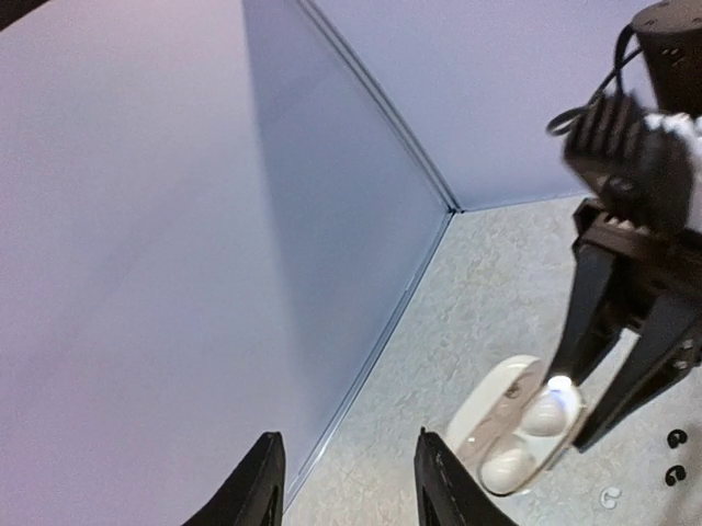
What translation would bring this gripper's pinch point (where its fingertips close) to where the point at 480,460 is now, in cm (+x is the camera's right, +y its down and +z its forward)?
(5.1, 2.6, 3.2)

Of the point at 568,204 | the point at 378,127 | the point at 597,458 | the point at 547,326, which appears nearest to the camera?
the point at 597,458

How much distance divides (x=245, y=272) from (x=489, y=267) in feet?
1.591

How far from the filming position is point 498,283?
690 mm

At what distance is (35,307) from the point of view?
407mm

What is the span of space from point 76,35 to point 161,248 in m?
0.408

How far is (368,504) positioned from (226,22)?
0.920 meters

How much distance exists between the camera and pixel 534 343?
21.42 inches

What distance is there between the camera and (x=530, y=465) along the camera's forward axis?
112mm

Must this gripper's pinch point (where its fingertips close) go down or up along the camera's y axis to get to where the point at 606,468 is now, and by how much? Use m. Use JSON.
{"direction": "down", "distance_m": 0.209}

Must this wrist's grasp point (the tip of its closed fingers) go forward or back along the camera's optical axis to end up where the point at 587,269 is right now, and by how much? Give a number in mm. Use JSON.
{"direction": "forward", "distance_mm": 50}

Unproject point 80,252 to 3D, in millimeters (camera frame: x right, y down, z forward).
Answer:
(-397, -7, 458)

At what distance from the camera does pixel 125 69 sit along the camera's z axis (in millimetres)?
499

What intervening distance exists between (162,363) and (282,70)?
60.4 cm

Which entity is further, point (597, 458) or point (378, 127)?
point (378, 127)

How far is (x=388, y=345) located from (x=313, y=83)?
23.09 inches

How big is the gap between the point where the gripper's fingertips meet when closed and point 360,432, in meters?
0.613

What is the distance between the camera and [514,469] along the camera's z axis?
4.47 inches

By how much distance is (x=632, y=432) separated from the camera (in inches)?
13.44

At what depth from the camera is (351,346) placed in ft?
2.537

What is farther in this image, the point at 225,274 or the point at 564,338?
the point at 225,274

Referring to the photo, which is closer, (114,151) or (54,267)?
(54,267)

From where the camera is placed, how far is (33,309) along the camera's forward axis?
404 mm

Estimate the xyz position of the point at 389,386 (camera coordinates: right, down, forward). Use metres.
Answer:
(0.081, 0.247, 0.684)

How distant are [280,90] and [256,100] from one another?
0.208 feet

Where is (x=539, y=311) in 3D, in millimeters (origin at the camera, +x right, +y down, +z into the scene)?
(329, 93, 582)

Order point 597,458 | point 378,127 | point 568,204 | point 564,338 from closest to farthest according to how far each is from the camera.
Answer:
point 564,338 < point 597,458 < point 568,204 < point 378,127
